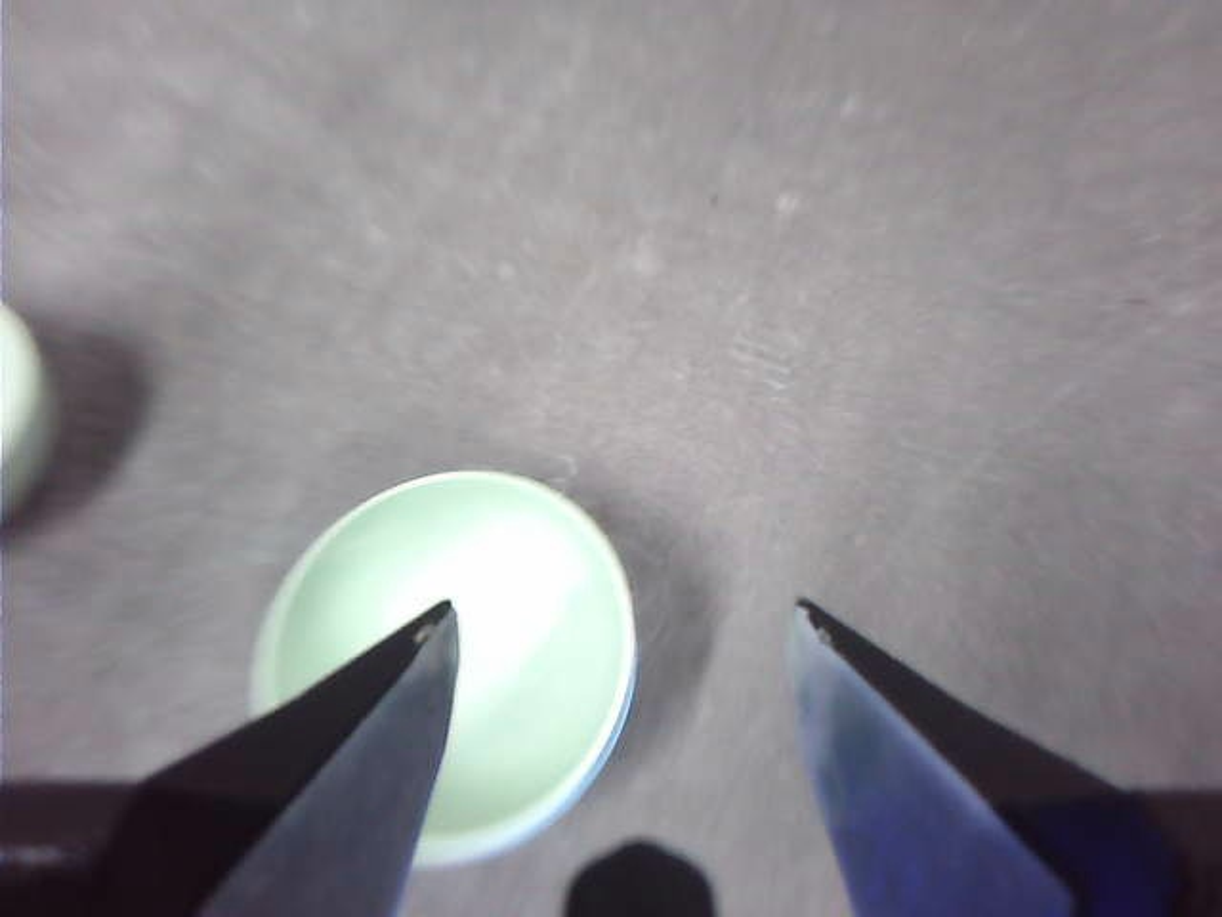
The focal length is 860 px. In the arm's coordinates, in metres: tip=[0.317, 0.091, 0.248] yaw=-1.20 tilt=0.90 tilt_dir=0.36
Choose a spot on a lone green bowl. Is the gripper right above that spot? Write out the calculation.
Lone green bowl: pixel (16, 409)
Spot straight below the gripper: (609, 824)
Error right in the picture: about -0.259 m
Error up in the picture: about 0.159 m
Picture right, in the arm's axes = (cos(yaw), sin(yaw)) = (cos(-1.20), sin(-1.20)) = (0.362, -0.932)
Picture up, in the arm's axes = (-sin(yaw), cos(yaw)) = (0.932, 0.362)
Move = error right * picture right + error up * picture up = -0.259 * (0.362, -0.932) + 0.159 * (0.932, 0.362) = (0.054, 0.299) m
Goal = tip + move = (0.317, 0.091) + (0.054, 0.299) = (0.371, 0.390) m
Length of the move = sqrt(0.054^2 + 0.299^2) = 0.304 m
Lined up (within 0.02 m)? 0.304 >= 0.02, so no
